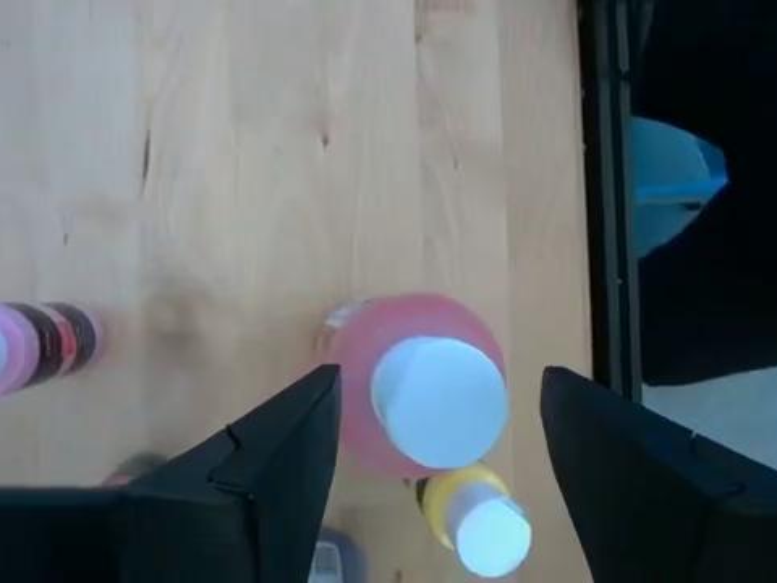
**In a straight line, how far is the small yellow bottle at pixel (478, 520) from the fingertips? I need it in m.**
The gap is 0.092 metres.

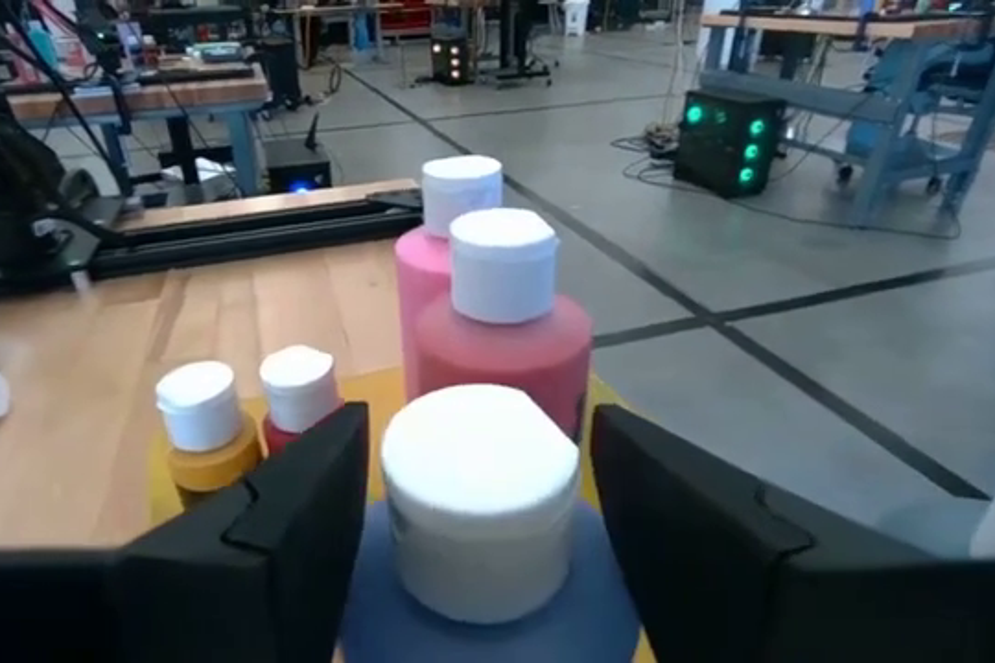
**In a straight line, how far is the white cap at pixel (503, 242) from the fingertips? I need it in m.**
The gap is 0.054 metres.

